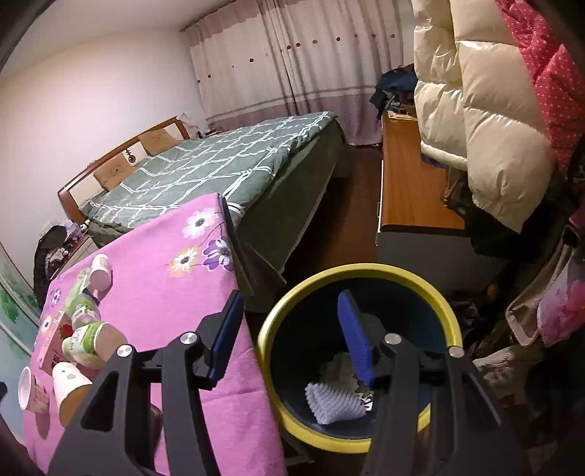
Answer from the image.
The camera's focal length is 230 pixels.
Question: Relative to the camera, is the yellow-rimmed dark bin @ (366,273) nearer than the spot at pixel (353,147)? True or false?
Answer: True

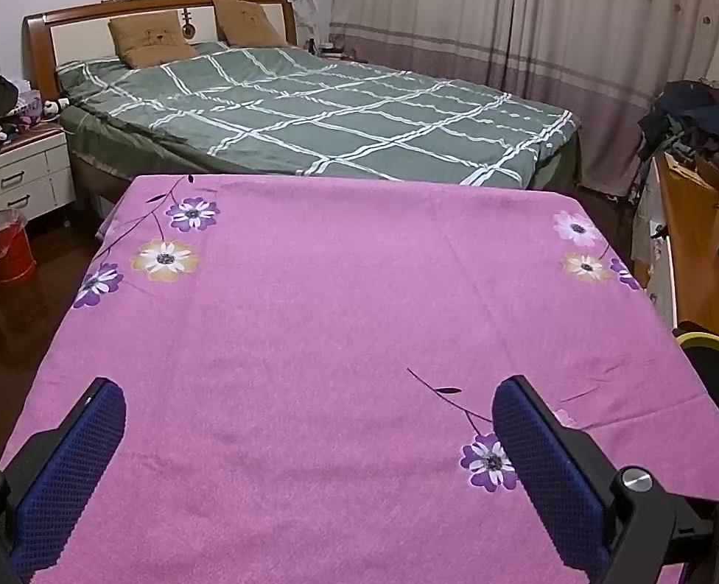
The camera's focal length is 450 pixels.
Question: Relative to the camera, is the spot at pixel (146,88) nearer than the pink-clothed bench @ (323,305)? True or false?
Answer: False

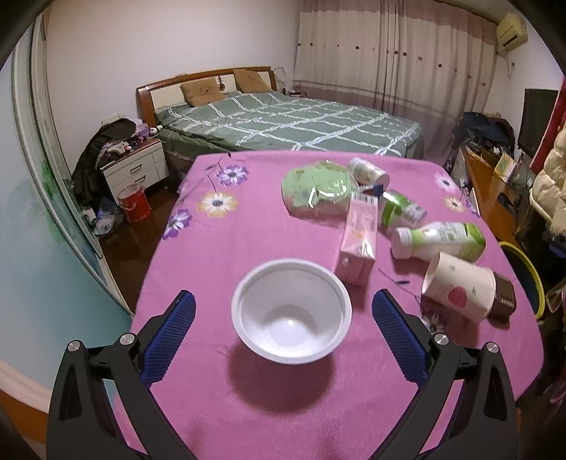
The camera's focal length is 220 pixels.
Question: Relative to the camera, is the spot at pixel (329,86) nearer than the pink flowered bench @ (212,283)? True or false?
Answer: False

